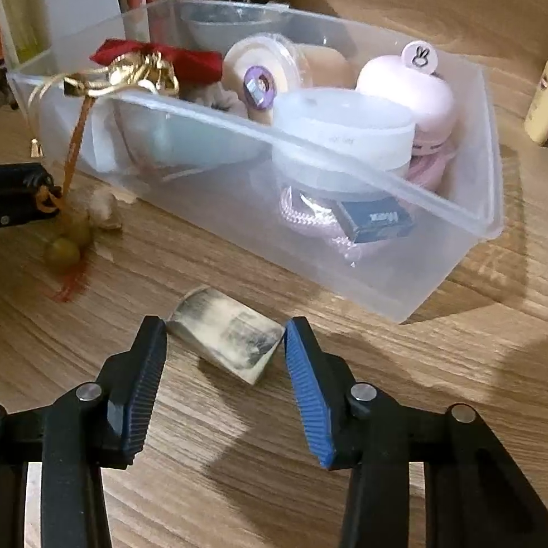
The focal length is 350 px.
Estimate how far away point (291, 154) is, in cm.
10.4
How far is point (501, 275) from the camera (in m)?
0.145
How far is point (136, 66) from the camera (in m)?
0.150
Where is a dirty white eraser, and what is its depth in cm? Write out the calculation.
Location: (229, 340)
Edge pixels: (206, 359), (240, 302)
Span in pixels = √((240 − 206)² + (359 − 302)²) = 66 px
Real span ≈ 2.4 cm
Depth = focal length × real span / span in pixels = 350 × 2.4 / 66 = 12.7 cm
